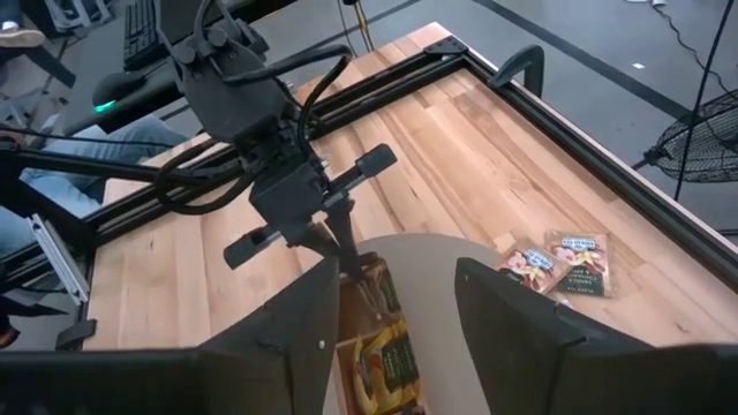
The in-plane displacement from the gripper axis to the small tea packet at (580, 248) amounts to 22.6 centimeters right and 12.9 centimeters down.
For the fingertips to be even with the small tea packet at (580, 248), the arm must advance 27.3 centimeters.
